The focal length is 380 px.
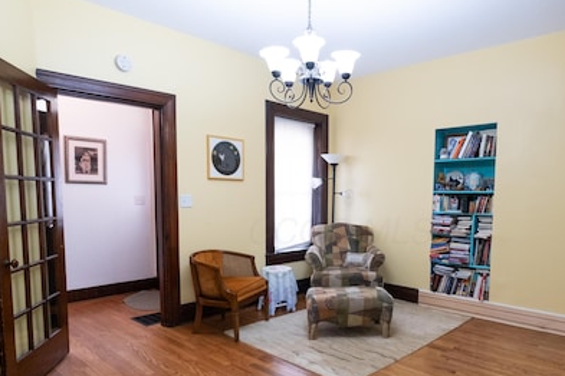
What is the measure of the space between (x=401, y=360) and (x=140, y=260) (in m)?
3.75

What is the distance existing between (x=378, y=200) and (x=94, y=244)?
346 centimetres

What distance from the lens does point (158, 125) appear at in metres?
3.75

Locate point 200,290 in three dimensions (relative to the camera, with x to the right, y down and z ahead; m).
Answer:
(-0.72, 0.96, 3.52)

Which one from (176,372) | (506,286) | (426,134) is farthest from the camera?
(426,134)

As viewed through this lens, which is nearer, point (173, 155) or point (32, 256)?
point (32, 256)

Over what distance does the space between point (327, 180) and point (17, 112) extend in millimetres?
3274

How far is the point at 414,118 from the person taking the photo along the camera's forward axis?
14.1 feet

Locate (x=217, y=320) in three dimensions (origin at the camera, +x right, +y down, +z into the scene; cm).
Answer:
(-62, 134, 379)

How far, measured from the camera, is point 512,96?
3.49 metres

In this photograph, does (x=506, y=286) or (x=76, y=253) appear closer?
(x=506, y=286)

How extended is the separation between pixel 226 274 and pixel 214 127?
1.49 meters

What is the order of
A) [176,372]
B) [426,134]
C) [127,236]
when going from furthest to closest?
[127,236] > [426,134] > [176,372]

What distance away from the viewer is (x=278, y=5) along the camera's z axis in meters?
3.14

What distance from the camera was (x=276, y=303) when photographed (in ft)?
12.9

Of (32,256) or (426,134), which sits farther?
(426,134)

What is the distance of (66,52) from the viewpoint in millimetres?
3263

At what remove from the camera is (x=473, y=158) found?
12.2 ft

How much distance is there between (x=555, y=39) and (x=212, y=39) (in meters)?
3.19

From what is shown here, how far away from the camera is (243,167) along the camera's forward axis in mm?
4199

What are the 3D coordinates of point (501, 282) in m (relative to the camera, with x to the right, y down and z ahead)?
(2.22, 0.95, 3.46)

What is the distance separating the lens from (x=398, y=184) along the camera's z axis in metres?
4.40

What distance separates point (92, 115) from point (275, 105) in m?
2.19
